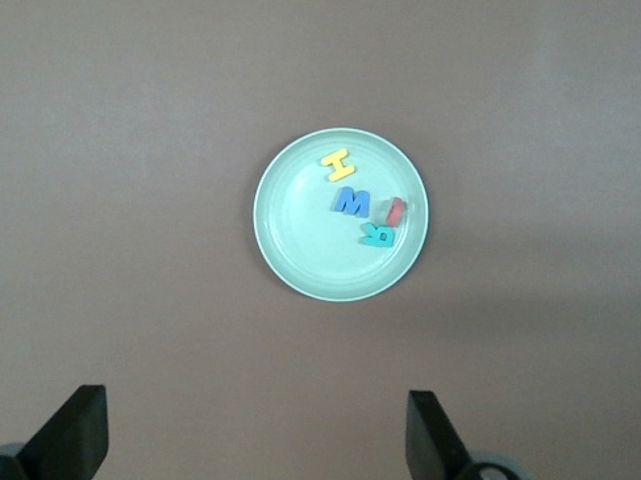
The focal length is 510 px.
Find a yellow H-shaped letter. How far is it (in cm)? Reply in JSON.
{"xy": [342, 170], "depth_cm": 60.1}
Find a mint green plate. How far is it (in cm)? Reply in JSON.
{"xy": [313, 249], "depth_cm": 61.2}
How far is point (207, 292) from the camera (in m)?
0.624
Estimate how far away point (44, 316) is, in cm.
63.2
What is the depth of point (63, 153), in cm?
61.5
